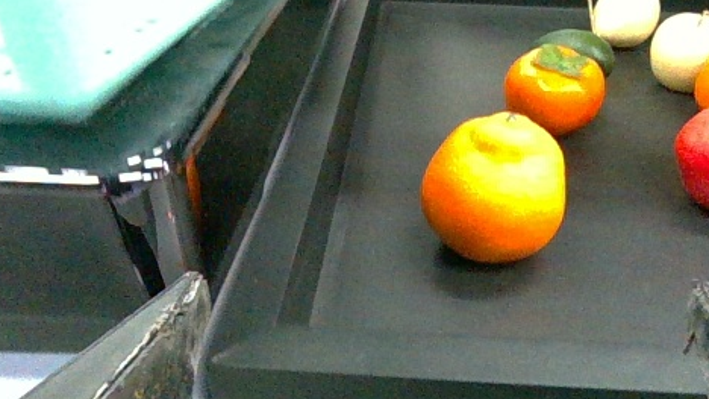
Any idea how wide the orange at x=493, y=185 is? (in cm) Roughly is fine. About 9 cm, judging by the image.
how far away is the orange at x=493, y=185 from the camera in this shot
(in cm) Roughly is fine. Somewhere near 35 cm.
